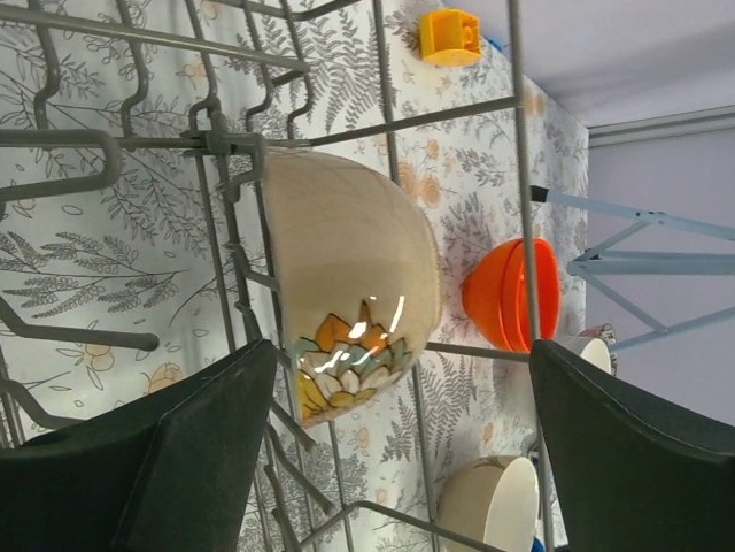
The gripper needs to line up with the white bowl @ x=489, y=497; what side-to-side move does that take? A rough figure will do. 7cm right
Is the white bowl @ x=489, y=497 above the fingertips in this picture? No
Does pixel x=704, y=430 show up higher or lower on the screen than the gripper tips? Lower
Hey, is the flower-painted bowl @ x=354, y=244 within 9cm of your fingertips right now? Yes
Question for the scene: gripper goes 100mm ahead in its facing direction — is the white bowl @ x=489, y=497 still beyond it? No
